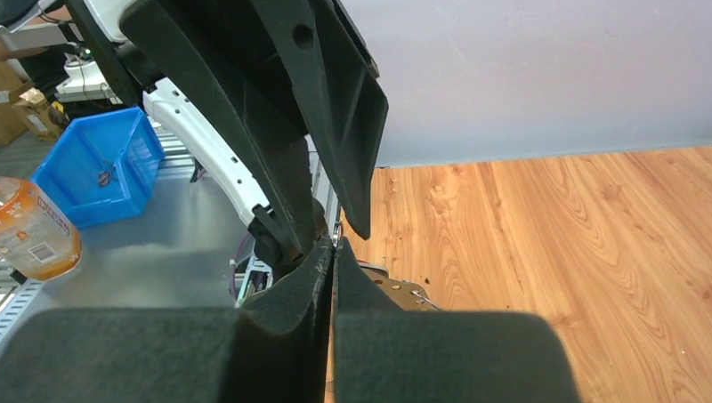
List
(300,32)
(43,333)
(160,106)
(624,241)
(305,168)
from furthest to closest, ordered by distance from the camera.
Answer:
(624,241) > (160,106) > (305,168) > (300,32) > (43,333)

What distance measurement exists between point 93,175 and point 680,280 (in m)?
0.99

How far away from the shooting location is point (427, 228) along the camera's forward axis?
1.948ft

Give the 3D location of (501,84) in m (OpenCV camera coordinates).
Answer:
(0.253, -0.204, 0.663)

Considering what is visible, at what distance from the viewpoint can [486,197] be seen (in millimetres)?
629

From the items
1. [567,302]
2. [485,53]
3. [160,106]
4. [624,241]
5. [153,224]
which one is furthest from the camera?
[153,224]

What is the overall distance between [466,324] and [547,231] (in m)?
0.59

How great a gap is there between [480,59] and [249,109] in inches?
22.53

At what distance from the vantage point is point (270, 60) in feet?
0.56

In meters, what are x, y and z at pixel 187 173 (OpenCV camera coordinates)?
(-0.348, -0.059, 0.781)

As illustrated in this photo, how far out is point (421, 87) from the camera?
67.4cm

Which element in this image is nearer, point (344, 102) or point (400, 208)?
point (344, 102)

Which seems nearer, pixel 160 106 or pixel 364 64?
pixel 364 64

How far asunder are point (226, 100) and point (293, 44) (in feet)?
0.12

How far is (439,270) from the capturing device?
0.53 meters

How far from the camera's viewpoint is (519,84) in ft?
2.17

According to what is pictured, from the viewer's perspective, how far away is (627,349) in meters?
0.43

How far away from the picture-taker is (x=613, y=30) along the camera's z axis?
598mm

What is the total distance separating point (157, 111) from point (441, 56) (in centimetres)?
44.6

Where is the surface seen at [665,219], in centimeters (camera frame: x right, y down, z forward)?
(44.4, 2.5, 55.2)

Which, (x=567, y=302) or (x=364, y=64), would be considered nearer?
(x=364, y=64)

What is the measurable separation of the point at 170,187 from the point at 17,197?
250 millimetres

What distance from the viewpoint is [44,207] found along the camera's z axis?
0.56 metres
